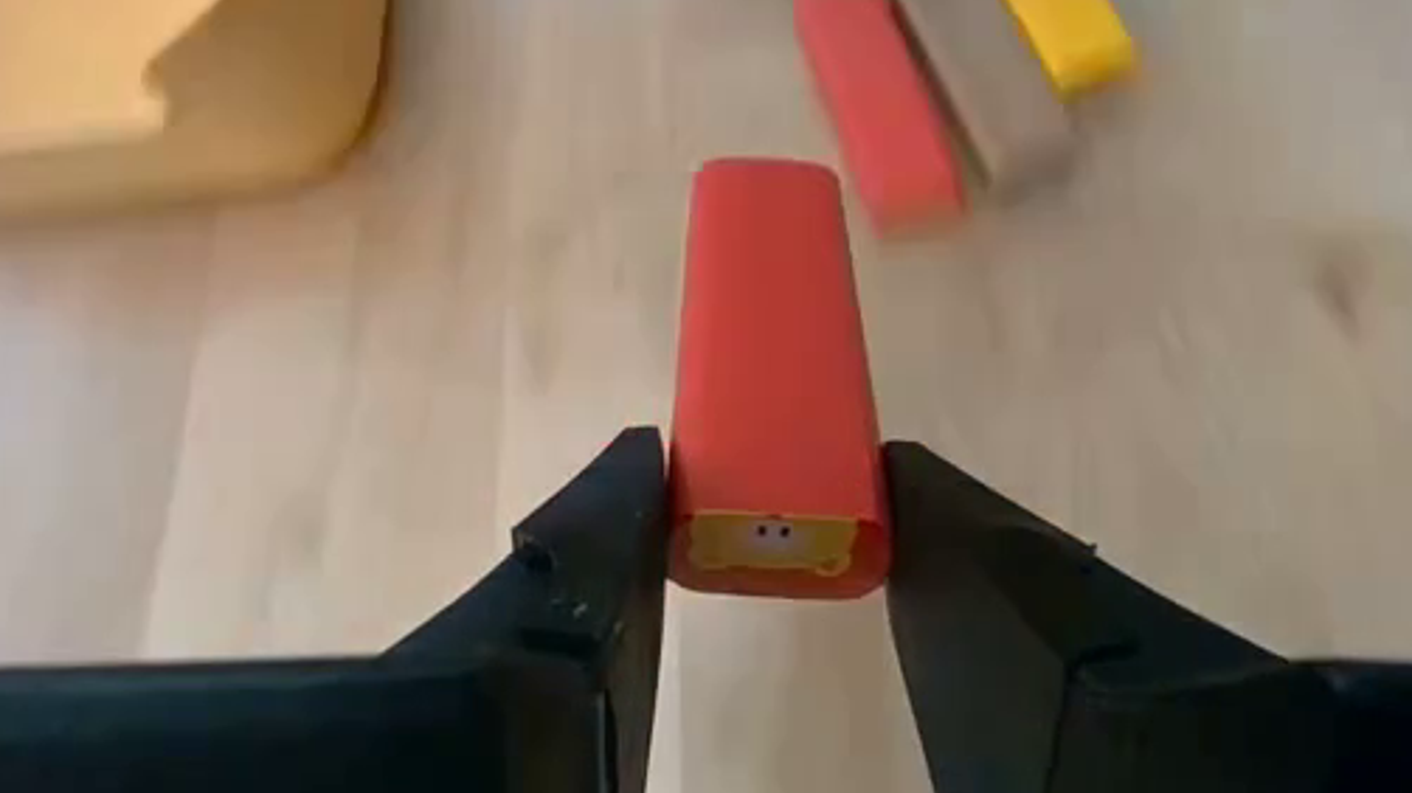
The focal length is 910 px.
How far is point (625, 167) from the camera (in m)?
0.26
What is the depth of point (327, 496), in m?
0.24
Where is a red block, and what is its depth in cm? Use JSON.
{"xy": [774, 361], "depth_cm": 11.6}
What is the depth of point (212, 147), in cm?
25.3
